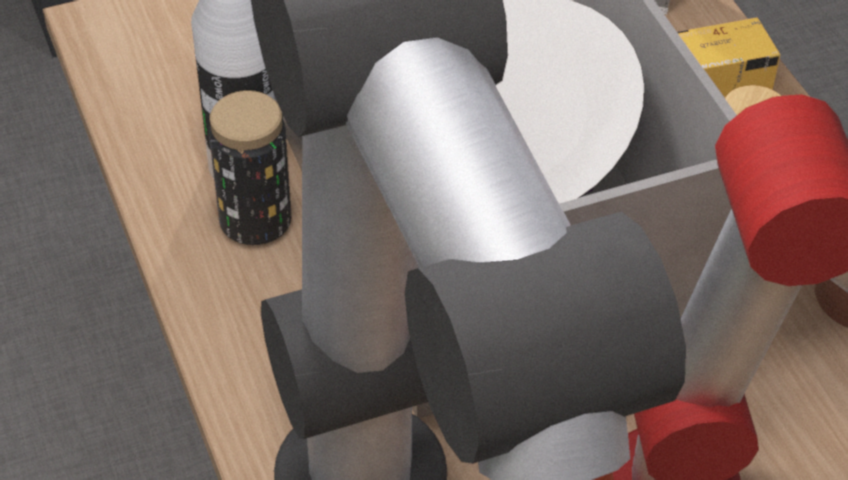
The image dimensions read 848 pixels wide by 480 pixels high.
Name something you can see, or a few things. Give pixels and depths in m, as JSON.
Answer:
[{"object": "jar", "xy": [250, 167], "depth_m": 1.487}]

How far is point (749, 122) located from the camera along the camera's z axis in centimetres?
111.0

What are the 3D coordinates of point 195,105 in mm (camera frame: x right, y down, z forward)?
(-232, -137, 1698)

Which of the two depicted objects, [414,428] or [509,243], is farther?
[414,428]

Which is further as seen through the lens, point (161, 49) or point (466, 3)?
point (161, 49)

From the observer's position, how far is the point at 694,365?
47.77 inches

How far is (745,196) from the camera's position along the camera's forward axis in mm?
1089

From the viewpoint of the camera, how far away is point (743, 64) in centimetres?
163.9

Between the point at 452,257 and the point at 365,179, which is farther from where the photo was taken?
the point at 365,179

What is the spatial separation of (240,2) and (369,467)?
437 millimetres

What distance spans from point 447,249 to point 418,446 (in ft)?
1.73

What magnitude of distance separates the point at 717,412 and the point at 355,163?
392mm

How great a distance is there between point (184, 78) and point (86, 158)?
3.993ft

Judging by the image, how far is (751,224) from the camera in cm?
107.8

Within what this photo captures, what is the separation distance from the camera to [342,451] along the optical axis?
1.28 meters

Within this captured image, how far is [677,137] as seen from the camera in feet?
4.87

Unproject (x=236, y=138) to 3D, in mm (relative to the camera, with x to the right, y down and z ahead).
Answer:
(-165, -89, 1466)

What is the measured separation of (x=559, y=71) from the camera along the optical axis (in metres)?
1.48
